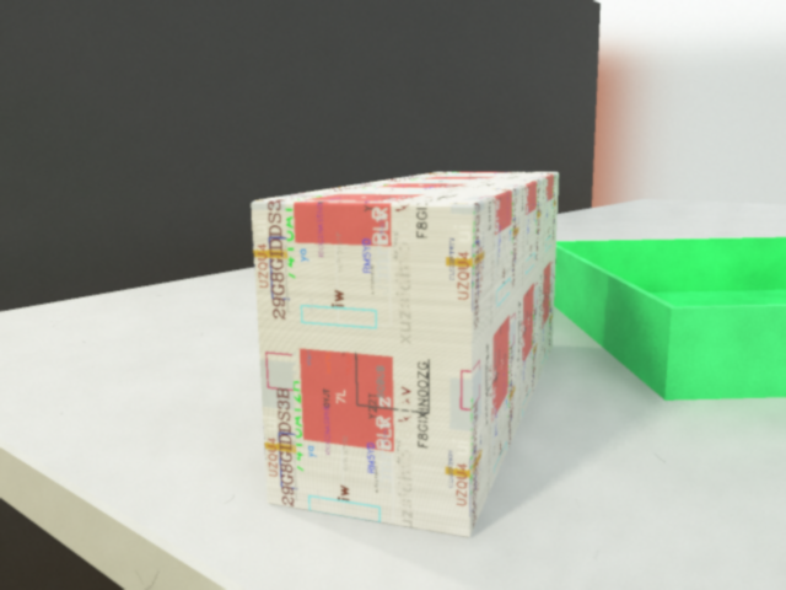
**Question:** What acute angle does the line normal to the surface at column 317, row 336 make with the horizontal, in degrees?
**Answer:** 0 degrees

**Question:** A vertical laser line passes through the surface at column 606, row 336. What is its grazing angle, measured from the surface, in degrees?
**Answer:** 0 degrees

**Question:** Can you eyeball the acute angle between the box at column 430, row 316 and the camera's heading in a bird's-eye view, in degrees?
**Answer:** 19 degrees

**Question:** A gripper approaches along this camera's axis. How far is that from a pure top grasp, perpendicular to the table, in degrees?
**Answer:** 78 degrees

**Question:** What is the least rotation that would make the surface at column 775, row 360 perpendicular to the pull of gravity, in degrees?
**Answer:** 90 degrees

